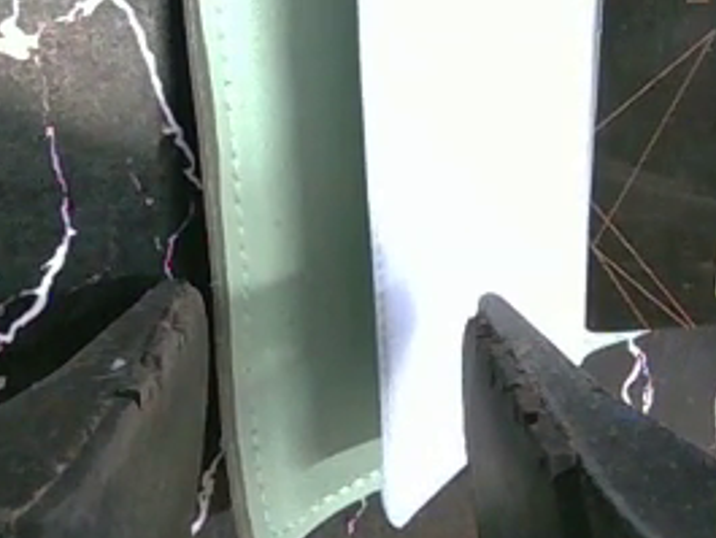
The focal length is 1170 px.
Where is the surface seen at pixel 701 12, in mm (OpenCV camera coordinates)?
(53, -40, 179)

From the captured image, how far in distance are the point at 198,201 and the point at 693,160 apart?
0.087 m

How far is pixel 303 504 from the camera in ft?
0.562

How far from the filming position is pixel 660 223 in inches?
7.72

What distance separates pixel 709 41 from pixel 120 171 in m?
0.096

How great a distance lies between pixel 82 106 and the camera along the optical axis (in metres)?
0.133

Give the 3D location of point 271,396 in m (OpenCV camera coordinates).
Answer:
(-0.012, 0.017, 0.160)

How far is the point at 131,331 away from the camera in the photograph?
0.411 ft

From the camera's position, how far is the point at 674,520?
3.07 inches

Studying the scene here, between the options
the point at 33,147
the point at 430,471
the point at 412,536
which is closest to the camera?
the point at 33,147

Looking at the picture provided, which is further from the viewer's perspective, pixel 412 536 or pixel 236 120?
pixel 412 536

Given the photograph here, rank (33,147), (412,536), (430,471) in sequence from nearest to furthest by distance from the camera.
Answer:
(33,147), (430,471), (412,536)

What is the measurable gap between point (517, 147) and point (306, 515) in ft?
0.201

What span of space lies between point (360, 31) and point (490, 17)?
25 millimetres

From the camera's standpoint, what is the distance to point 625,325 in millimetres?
205

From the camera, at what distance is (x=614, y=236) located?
19.6 cm

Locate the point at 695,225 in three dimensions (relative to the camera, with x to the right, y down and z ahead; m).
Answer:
(0.057, -0.008, 0.197)

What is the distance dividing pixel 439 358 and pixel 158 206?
4.6 centimetres

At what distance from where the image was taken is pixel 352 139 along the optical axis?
0.155 meters

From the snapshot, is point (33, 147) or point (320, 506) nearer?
point (33, 147)

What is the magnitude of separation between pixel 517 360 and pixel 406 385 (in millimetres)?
46

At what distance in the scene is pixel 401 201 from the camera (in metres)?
0.151

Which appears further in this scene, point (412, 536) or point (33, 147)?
point (412, 536)
